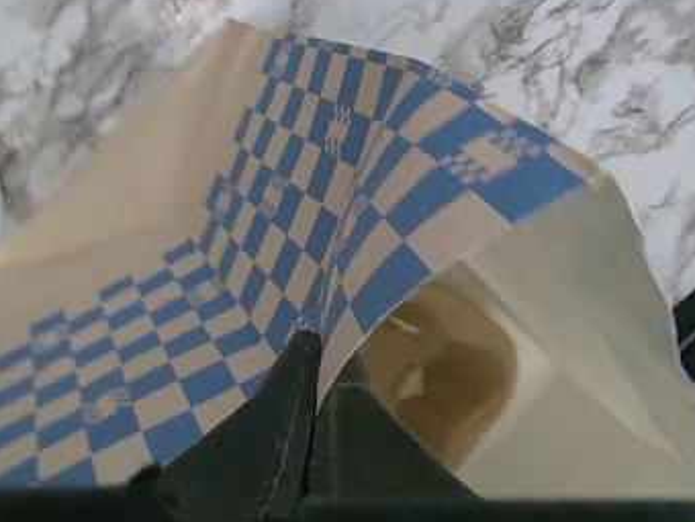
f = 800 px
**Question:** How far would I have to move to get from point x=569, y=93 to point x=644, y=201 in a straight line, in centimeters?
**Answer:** That's roughly 9 cm.

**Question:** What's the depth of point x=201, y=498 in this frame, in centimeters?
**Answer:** Its depth is about 7 cm.

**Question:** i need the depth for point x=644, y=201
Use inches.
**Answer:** 19 in or so.

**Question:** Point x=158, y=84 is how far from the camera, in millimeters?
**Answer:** That's 394 mm.

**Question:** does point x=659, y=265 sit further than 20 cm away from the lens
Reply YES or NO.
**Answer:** YES

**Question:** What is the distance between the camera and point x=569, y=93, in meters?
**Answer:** Approximately 0.46 m.

